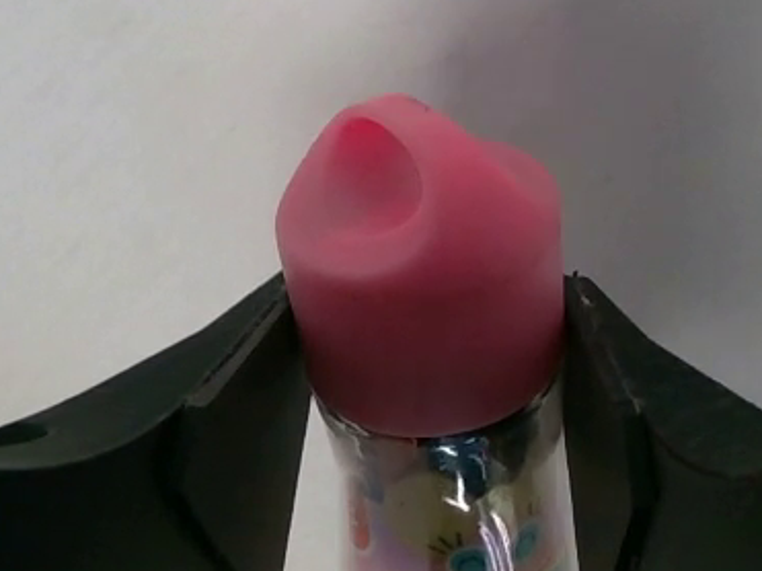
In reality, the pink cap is 4.3 centimeters wide.
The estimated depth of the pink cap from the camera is 11.5 centimeters.
